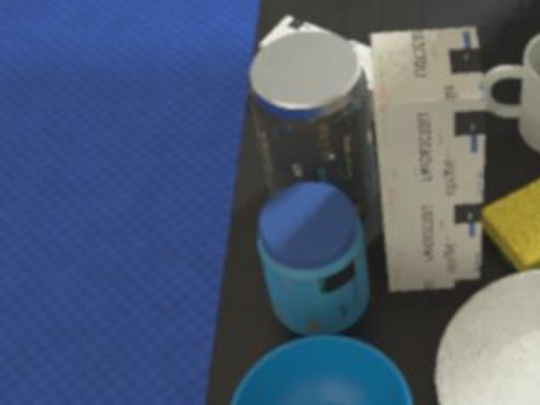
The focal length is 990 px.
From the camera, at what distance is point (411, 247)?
70.5 centimetres

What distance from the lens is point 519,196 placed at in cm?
75.5

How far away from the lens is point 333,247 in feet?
2.17

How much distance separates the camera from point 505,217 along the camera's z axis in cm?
74.4

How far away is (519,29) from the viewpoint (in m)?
0.91

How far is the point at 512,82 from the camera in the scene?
34.20 inches

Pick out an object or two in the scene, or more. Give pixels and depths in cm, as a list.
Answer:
- jar [315,116]: 68.9 cm

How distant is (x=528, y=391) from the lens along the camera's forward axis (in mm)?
677

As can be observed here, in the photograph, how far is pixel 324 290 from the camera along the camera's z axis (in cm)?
68.3
